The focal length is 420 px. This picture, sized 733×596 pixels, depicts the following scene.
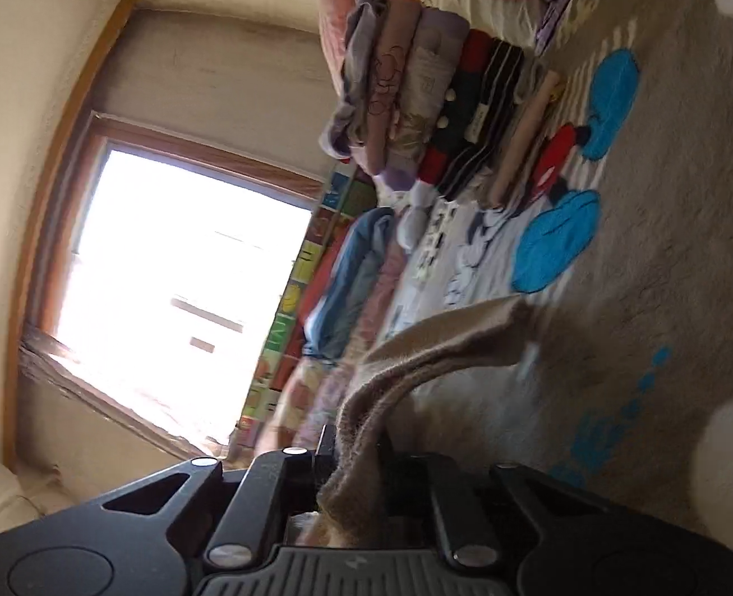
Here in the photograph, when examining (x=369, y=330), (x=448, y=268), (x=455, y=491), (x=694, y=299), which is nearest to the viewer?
(x=455, y=491)

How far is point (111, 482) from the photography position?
201.8 centimetres

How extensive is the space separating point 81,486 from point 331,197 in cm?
234.6

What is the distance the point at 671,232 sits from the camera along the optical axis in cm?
14.7

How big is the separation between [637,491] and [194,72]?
2310 millimetres

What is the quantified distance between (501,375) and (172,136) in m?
2.080

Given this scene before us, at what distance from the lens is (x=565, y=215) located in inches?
10.70

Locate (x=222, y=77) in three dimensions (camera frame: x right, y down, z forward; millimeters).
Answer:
(-704, -1127, 1809)

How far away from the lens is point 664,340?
13.4cm

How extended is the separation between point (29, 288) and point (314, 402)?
186.6 centimetres

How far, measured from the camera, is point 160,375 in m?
1.988

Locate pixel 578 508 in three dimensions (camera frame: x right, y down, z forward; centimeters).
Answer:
(4.1, 3.9, 6.5)

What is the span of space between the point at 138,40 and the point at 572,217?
2515mm

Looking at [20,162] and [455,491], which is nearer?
[455,491]

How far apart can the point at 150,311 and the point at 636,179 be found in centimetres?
221.3

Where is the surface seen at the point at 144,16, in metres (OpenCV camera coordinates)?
(-1.243, -1.670, 1.758)

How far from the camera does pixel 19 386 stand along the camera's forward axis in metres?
1.970

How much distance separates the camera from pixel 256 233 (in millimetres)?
1985

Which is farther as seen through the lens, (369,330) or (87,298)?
(87,298)

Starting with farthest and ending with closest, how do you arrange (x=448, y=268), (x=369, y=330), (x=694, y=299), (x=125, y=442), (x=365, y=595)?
(x=125, y=442), (x=369, y=330), (x=448, y=268), (x=694, y=299), (x=365, y=595)

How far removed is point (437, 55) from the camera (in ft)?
1.207

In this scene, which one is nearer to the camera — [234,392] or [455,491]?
[455,491]

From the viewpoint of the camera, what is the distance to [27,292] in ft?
5.858
